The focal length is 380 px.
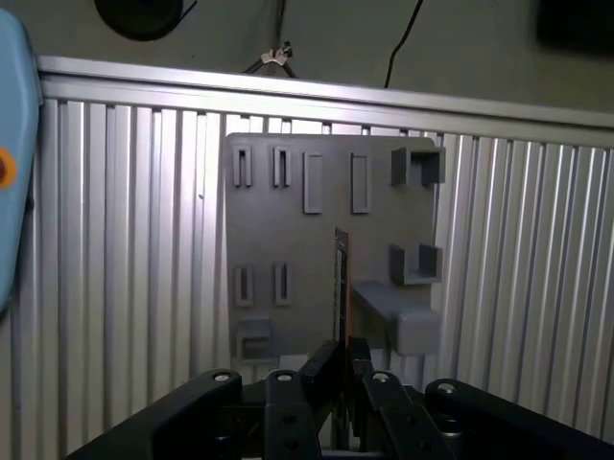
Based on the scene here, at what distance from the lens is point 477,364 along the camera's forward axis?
1.363 ft

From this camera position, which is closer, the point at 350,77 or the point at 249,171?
the point at 249,171

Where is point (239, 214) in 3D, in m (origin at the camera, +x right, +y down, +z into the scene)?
(-0.063, -0.019, 0.352)

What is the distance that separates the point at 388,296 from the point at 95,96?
30.7 cm

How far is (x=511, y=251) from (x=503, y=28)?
46.07 inches

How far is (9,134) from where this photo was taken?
295 millimetres

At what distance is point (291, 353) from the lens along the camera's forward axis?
378mm

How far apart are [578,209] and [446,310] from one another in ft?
0.618

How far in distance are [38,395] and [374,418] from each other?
38.2cm

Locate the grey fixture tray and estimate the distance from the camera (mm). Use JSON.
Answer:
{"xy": [318, 240], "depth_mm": 367}

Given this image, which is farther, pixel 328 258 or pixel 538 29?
pixel 538 29

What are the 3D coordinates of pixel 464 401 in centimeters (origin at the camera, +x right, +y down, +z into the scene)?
(4.4, 4.7, 10.5)

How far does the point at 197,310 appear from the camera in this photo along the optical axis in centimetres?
36.3

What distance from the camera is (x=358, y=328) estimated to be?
384 millimetres

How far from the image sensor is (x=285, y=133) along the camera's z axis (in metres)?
0.352

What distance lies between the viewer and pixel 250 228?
35.5cm

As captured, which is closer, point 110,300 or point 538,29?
point 110,300

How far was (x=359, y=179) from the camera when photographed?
0.361m
